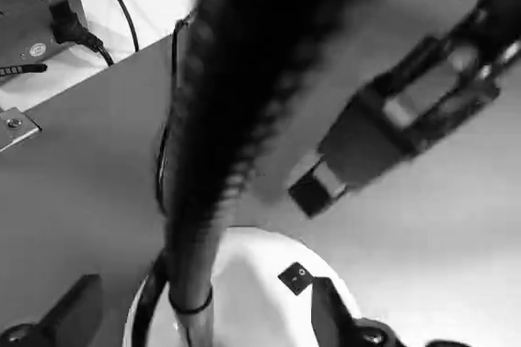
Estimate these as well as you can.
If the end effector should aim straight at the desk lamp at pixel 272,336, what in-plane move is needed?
Right: 33 mm, down: 52 mm.
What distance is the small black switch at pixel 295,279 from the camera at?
221 mm.
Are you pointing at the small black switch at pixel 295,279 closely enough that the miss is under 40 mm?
Nope.
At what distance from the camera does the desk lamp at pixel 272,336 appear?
202 mm.
